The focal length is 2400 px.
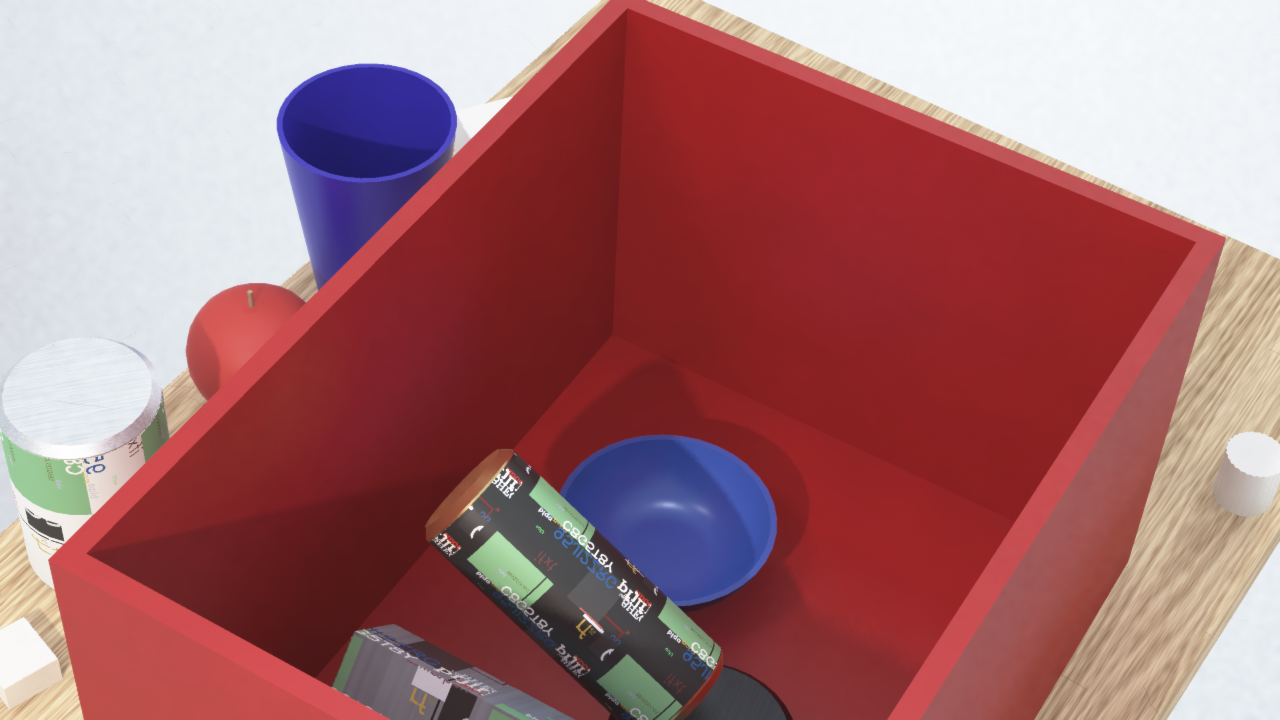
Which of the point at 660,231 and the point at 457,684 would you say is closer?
the point at 457,684

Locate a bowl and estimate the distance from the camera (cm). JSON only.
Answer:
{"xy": [678, 514], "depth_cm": 117.6}

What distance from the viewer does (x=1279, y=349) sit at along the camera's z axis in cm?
128.0

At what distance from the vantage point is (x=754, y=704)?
1063 mm

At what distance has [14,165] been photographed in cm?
262.4

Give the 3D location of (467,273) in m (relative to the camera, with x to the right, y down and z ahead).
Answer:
(-0.077, -0.039, 1.070)

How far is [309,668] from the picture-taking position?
109.6cm

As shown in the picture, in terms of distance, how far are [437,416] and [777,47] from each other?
430mm

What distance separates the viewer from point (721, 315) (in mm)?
1207

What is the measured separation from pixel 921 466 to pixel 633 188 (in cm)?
19.9

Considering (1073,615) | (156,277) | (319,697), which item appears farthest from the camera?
(156,277)

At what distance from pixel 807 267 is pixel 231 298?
285 millimetres

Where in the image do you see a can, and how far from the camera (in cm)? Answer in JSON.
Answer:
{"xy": [76, 434], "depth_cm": 106.0}

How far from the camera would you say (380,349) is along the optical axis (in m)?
1.024

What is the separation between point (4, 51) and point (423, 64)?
0.479m

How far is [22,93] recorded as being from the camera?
270.6cm

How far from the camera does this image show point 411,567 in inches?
45.36

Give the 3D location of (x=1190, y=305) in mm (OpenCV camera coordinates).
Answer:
(230, -23, 1005)

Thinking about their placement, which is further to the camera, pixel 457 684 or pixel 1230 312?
pixel 1230 312
